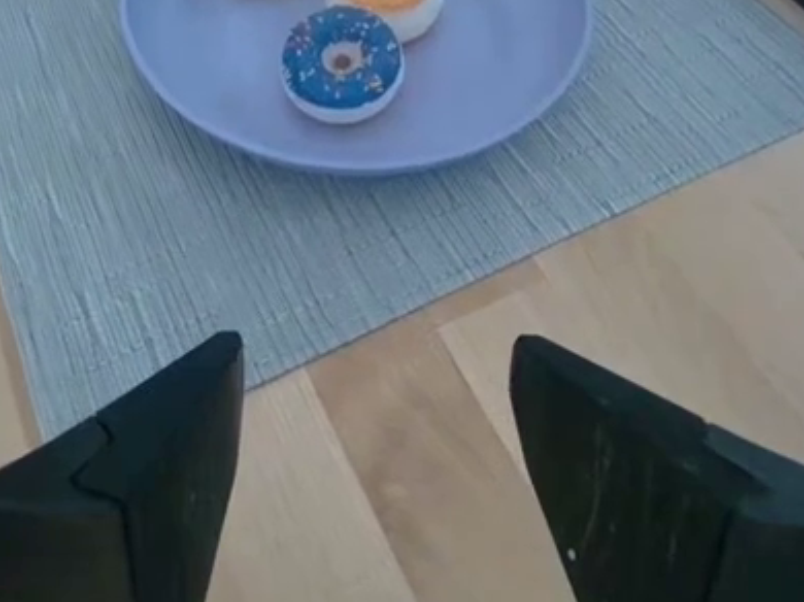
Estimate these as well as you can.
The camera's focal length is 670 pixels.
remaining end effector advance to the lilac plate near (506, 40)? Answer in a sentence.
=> Moving straight along its axis, the tool tip reaches the level of the lilac plate near (506, 40) after 8.6 in.
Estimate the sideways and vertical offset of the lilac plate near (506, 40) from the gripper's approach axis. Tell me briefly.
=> Go 2.9 in to the right and 1.8 in up.
